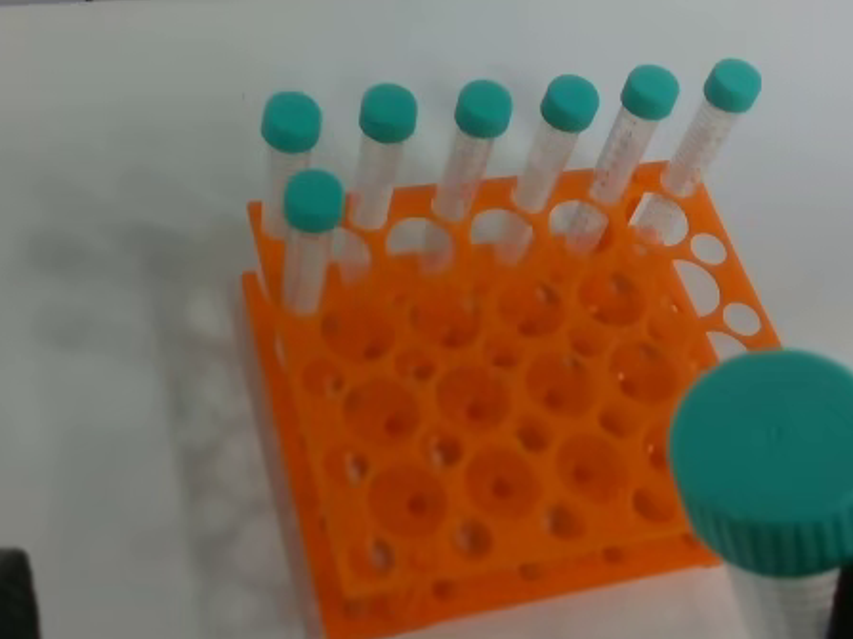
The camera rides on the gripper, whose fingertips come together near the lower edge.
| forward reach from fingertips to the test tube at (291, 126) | 12 inches |
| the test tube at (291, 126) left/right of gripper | Left |
